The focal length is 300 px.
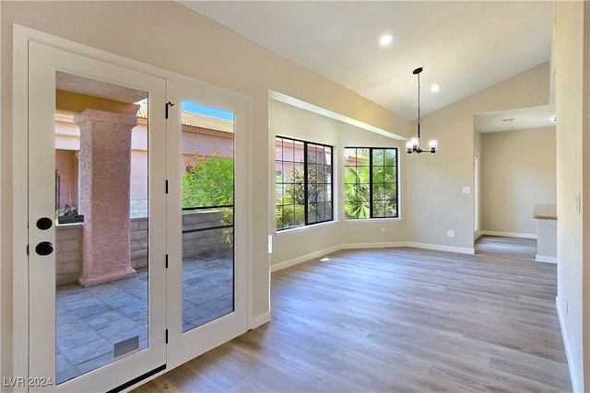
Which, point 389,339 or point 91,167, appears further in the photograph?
point 389,339

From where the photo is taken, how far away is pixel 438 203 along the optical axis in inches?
256

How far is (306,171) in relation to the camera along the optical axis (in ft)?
19.0

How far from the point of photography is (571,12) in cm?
192

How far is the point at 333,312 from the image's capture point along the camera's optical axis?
3277 millimetres

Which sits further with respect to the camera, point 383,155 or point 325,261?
point 383,155

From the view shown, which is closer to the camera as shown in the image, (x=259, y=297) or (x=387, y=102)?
(x=259, y=297)

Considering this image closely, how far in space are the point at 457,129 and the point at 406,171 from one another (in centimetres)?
135

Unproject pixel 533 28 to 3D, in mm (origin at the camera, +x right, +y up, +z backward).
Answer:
(3290, 2329, -4141)

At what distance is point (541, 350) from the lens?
2.51 m

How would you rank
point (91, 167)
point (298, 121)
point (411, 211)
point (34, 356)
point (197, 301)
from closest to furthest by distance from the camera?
1. point (34, 356)
2. point (91, 167)
3. point (197, 301)
4. point (298, 121)
5. point (411, 211)

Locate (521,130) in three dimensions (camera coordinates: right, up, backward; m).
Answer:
(5.97, 1.75, -7.91)

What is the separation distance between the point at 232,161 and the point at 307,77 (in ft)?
5.41

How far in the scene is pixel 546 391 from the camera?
2.01 meters

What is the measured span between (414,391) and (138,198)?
232 cm

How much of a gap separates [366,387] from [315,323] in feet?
3.29

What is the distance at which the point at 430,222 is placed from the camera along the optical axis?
6.60 m

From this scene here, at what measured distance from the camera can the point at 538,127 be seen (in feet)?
25.1

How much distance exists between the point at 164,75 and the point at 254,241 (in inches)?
64.9

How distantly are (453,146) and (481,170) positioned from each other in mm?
2899

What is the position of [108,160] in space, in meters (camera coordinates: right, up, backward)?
(-1.26, 0.24, -2.03)

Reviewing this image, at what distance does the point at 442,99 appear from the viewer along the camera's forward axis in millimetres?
6008

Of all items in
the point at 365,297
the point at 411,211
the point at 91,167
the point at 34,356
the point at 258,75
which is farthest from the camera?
the point at 411,211
